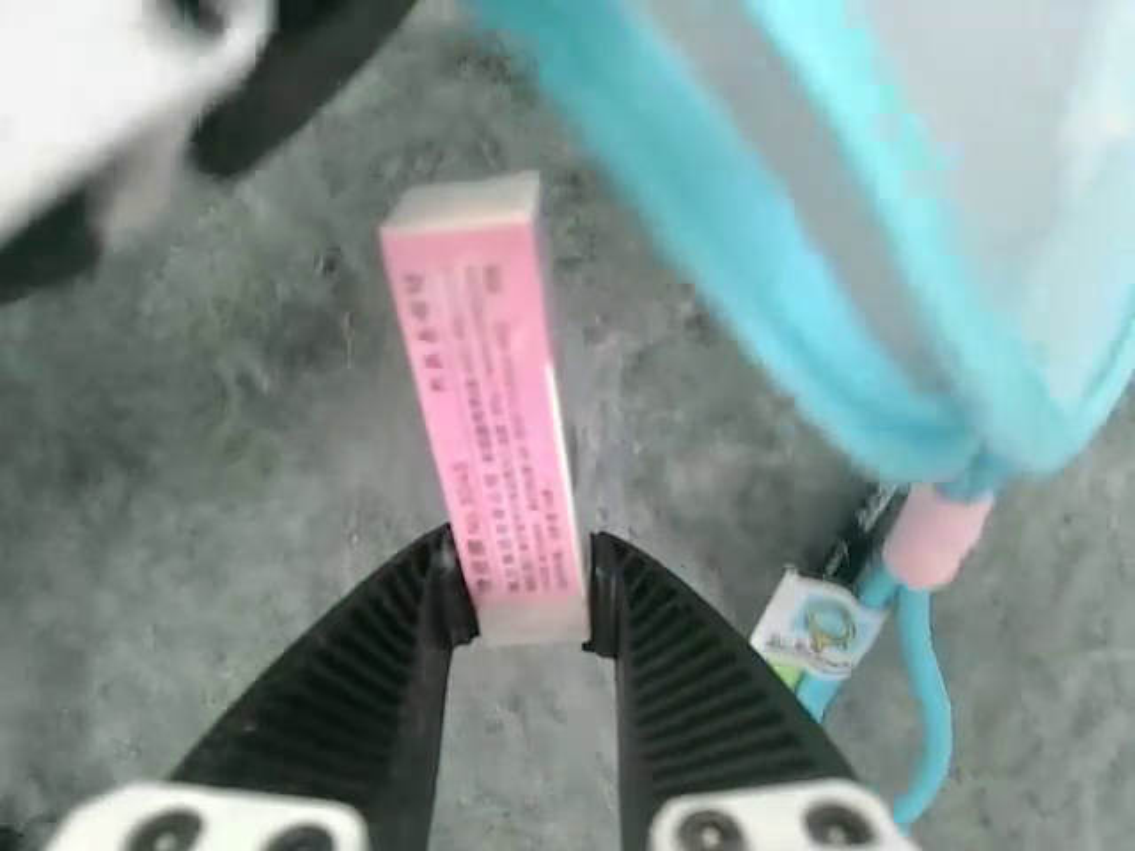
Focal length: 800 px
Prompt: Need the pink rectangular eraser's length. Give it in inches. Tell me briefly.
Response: My estimate is 2.7 inches.

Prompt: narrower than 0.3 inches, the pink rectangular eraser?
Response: No

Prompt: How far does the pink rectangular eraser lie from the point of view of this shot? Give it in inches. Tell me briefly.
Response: Close to 4.2 inches.

